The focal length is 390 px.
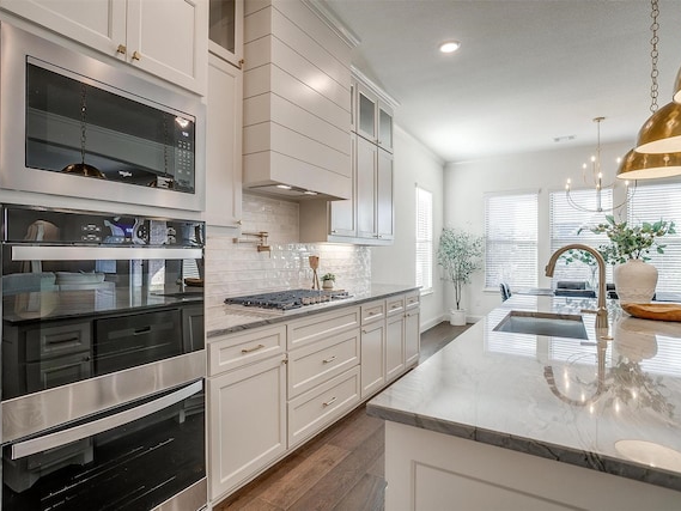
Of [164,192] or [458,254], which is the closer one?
[164,192]

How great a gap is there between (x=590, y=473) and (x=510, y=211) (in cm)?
689

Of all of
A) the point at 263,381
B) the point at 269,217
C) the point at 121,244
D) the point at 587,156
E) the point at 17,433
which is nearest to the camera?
the point at 17,433

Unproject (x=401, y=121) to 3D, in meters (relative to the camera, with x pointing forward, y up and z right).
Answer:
(5.14, 1.74, 0.79)

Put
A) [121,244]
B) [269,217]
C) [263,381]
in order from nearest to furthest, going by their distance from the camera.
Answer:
[121,244]
[263,381]
[269,217]

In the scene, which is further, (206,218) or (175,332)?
(206,218)

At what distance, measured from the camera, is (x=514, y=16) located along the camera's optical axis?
2835mm

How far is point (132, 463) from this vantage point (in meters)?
1.48

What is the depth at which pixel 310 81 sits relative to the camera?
2.70 metres

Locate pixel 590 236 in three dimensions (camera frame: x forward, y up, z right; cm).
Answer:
(645, 31, 401)

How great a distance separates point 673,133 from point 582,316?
92cm

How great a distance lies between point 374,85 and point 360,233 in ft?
4.75

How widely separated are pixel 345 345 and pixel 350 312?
0.78 feet

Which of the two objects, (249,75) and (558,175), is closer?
(249,75)

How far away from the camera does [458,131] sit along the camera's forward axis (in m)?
5.55

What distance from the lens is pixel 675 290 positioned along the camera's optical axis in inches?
234

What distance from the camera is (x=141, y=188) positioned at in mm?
1485

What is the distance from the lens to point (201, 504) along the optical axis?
1.75 m

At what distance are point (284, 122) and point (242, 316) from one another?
1.22 m

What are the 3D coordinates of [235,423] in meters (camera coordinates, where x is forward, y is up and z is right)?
(1.96, -0.84, -0.53)

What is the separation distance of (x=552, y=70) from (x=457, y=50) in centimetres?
106

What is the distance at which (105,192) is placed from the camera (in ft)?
4.46

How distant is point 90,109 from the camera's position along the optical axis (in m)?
1.34
